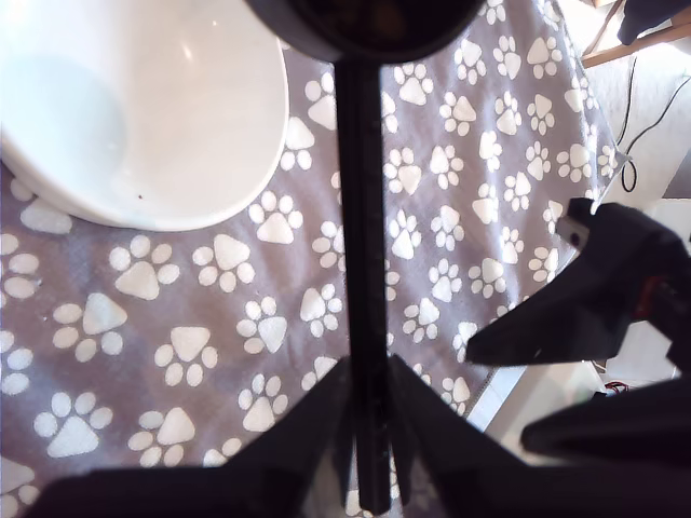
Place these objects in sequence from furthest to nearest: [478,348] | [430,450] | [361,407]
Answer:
1. [478,348]
2. [361,407]
3. [430,450]

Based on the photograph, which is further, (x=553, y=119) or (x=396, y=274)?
(x=553, y=119)

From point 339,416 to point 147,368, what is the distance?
0.18 meters

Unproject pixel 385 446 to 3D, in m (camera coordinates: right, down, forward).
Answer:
(0.009, 0.047, 0.126)

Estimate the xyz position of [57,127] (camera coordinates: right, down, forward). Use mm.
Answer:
(-99, -46, 165)

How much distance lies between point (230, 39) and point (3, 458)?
0.697ft

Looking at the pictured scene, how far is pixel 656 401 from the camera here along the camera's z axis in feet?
0.44

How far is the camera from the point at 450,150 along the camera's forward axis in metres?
0.36

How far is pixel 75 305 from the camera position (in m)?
0.23

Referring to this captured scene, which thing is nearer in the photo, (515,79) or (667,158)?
(515,79)

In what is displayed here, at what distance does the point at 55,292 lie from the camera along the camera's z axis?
0.747 feet

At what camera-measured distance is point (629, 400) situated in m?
0.14

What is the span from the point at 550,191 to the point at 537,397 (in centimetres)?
17.7

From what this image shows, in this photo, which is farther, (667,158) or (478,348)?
(667,158)

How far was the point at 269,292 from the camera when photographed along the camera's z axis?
0.29 m

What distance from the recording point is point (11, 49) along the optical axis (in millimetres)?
149

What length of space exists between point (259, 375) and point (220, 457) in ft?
0.16

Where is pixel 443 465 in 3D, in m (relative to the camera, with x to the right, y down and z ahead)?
(0.014, 0.032, 0.078)

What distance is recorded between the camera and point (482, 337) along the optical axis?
16.6 cm

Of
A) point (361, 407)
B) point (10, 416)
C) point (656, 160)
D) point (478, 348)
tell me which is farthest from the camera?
point (656, 160)

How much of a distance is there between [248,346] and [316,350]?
0.148 feet

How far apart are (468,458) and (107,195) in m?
0.15

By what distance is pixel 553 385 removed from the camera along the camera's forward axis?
42.6 cm
